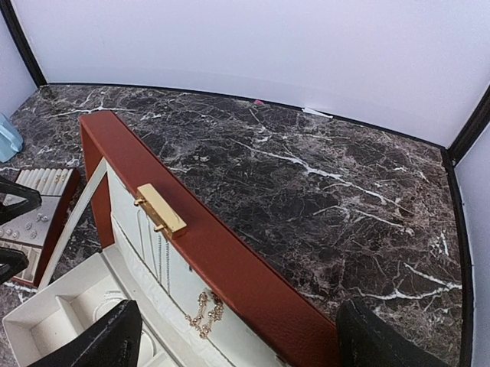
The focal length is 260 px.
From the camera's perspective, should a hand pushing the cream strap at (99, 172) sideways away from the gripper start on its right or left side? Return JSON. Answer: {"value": "right"}
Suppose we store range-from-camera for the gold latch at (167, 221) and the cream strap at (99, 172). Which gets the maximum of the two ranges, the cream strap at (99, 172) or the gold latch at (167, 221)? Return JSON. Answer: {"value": "the cream strap"}
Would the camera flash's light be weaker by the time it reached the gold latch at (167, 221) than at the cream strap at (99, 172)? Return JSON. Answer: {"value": "no"}
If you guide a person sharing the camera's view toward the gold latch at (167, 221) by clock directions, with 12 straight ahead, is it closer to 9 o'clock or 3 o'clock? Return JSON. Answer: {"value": "9 o'clock"}
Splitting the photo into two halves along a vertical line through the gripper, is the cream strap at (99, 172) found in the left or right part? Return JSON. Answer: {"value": "left"}
